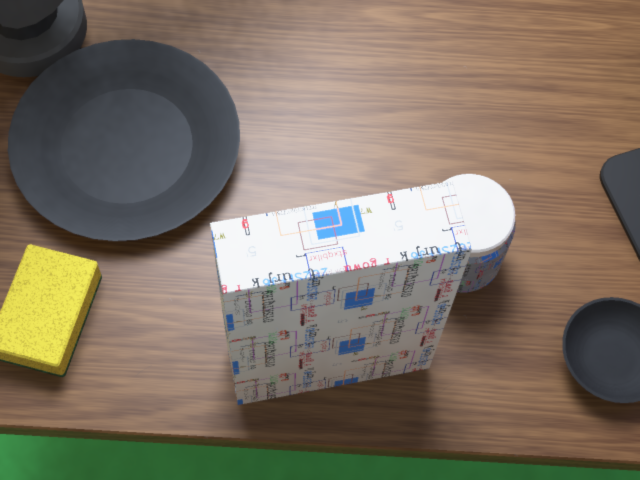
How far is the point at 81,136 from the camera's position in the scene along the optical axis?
1.207 metres

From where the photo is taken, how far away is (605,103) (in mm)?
1246

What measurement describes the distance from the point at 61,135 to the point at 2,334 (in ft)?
0.775

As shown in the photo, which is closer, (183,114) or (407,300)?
(407,300)

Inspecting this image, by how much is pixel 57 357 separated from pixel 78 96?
302 mm

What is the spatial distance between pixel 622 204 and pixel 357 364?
340mm

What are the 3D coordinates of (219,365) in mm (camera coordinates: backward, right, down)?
(-1111, -97, 121)

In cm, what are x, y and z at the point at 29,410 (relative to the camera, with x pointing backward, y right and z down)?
(-108.8, -27.4, 16.1)

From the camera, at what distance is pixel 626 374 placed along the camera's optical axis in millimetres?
1114

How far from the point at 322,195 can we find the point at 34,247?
294mm

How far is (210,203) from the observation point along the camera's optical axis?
1183 mm

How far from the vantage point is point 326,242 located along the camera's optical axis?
85.7cm

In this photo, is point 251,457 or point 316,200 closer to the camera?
point 316,200

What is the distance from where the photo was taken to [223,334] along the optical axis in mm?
1125

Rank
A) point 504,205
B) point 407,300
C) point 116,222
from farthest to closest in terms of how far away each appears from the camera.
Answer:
1. point 116,222
2. point 504,205
3. point 407,300

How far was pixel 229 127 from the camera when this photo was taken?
3.932 ft

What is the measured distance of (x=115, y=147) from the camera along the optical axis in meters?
1.203
